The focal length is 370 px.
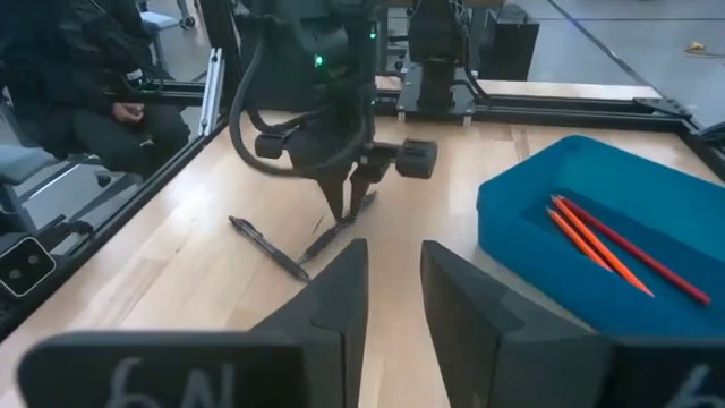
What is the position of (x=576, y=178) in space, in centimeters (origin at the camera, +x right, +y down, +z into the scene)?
(25.8, -2.8, 43.7)

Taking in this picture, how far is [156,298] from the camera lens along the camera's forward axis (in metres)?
0.35

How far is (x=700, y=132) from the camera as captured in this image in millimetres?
502

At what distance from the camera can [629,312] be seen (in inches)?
10.62

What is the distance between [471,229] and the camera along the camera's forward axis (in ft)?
1.33

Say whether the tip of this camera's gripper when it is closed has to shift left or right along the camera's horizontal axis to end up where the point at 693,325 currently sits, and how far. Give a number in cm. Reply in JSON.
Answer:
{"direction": "right", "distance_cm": 20.7}

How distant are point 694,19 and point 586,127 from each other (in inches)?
180.91

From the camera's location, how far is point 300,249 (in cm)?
39.1

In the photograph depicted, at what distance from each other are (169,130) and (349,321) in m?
1.59

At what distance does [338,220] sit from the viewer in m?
0.41

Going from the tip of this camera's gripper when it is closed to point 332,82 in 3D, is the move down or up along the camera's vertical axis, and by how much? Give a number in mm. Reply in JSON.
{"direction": "up", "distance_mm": 113}

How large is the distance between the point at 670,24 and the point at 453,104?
4478 millimetres

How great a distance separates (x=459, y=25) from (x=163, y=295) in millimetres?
504

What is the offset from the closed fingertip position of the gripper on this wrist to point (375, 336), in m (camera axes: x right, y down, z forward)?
(0.001, 0.094, 0.199)

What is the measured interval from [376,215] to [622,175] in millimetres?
274

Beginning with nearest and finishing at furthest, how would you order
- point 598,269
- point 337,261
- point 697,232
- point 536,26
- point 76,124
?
point 337,261
point 598,269
point 697,232
point 76,124
point 536,26

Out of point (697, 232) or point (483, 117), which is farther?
point (483, 117)

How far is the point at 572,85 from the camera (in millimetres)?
681

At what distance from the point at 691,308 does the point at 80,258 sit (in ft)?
1.95

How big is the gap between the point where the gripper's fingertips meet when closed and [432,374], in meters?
0.21

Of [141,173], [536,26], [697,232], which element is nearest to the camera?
[697,232]

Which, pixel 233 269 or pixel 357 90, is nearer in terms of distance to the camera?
pixel 357 90

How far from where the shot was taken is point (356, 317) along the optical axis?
0.07 m

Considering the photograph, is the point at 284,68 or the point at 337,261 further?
the point at 284,68

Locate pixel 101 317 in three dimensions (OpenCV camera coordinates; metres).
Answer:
(-0.237, 0.106, 0.331)

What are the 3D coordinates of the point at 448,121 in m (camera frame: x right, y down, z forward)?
(0.144, -0.133, 0.607)

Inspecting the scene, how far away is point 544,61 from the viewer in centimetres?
304.3
